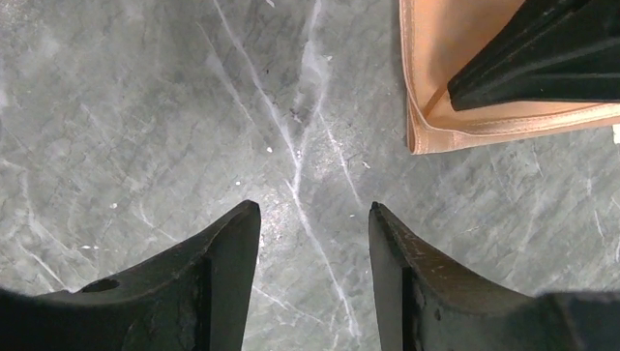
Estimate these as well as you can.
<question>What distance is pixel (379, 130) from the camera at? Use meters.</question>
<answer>Around 0.208 meters.</answer>
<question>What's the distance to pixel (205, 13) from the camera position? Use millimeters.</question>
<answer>It's 177 millimeters away.</answer>
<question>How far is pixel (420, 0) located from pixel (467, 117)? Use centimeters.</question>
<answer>Roughly 6.1 centimeters in a straight line.</answer>
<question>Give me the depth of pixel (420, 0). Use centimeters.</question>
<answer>Around 18.6 centimeters.</answer>
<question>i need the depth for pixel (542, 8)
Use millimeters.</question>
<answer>Looks like 137 millimeters.</answer>
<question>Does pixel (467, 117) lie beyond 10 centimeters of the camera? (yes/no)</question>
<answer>yes</answer>
